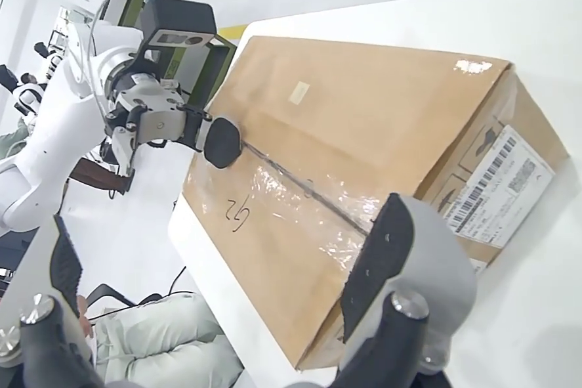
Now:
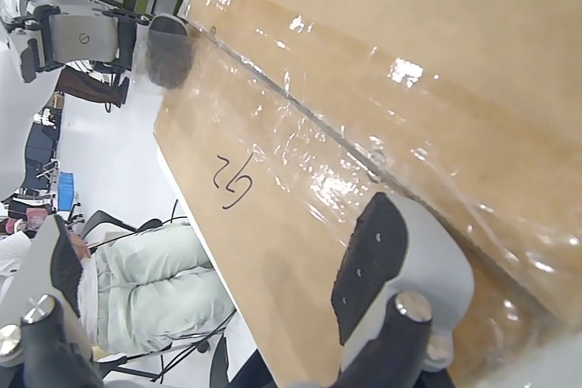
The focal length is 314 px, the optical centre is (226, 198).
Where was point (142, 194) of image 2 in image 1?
[137, 276]
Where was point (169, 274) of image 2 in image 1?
[168, 347]
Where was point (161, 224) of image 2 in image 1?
[161, 298]
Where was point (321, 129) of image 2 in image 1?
[301, 182]
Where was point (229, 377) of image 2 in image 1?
out of view
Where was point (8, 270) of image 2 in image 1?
hidden
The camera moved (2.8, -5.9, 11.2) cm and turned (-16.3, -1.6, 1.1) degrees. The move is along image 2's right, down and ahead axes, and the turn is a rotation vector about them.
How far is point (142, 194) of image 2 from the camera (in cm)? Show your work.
In image 1: (137, 276)
Lens distortion: small
Corrected for the turn = (137, 276) rotated by (16.3, 1.6, -1.1) degrees = (150, 186)
Shift in x = 150 - 142 = 8 px, too small to triangulate
Depth by eye ≈ 250.7 cm
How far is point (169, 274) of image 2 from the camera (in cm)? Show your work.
In image 1: (168, 347)
Lens distortion: small
Corrected for the turn = (168, 347) rotated by (16.3, 1.6, -1.1) degrees = (183, 249)
Shift in y = 249 - 274 = -25 px
Pixels from centre = 249 - 198 = 51 px
Depth = (focal length · move down - pixels from centre · move ahead) / shift = (314 · (-5.9) - 51 · 11.2) / (-25) = (-1852.6 - 571.2) / (-25) = -2423.8 / (-25) = 97.0 cm
